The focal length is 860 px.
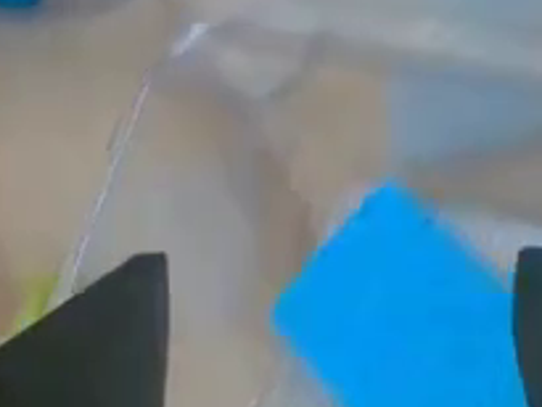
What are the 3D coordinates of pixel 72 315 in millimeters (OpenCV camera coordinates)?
(-19, 11, 85)

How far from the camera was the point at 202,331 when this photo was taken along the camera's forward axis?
316mm

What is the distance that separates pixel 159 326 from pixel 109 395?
0.061 feet

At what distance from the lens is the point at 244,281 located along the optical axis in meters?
0.313

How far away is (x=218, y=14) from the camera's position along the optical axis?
344 millimetres

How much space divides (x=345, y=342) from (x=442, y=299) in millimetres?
34

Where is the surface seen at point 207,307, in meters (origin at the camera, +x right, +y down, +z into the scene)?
(-0.023, 0.038, 0.318)

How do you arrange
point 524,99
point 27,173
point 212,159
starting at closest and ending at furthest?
point 524,99 → point 212,159 → point 27,173

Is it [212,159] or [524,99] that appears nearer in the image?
[524,99]

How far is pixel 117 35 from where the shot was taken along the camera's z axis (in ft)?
1.200

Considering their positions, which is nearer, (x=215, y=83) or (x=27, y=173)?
(x=215, y=83)

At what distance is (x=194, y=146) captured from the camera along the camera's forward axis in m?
0.336

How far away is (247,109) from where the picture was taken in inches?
12.95

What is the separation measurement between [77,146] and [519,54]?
18.3 cm

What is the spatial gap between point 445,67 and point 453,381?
0.357ft

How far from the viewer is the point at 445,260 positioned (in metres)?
0.259

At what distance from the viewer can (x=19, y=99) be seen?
0.383 metres

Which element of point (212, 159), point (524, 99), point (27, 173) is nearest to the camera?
point (524, 99)

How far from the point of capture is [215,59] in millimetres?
340

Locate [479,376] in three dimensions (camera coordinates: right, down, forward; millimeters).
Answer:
(59, 49, 248)

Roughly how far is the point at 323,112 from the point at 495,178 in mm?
68

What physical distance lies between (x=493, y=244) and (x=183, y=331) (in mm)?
116
